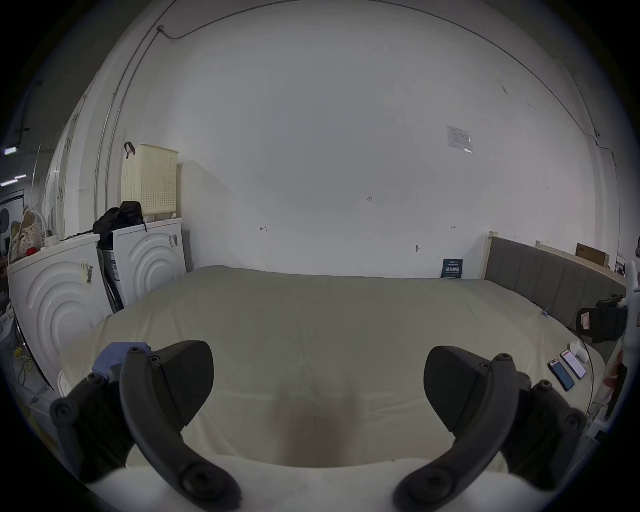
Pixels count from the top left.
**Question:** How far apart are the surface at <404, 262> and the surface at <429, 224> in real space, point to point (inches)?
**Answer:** I'd say 11.8 inches.

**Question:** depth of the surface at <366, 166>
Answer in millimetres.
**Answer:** Depth: 1011 millimetres.

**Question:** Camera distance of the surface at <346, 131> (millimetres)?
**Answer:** The depth is 963 millimetres.

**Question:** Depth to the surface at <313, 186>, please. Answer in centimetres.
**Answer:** Somewhere near 106.1 centimetres.

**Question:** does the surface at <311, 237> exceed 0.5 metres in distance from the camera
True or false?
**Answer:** true

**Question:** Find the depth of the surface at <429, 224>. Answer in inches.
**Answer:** It's about 41.9 inches away.

